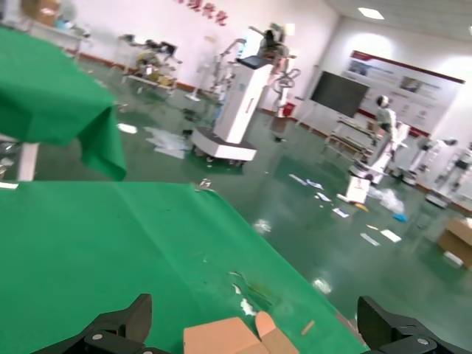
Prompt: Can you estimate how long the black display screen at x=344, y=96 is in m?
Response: 1.113

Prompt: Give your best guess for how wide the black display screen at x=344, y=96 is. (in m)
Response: 0.720

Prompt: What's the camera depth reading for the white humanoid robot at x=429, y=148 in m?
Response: 5.655

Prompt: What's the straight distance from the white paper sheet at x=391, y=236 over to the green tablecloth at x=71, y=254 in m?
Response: 3.513

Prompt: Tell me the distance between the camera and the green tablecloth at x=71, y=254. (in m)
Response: 0.464

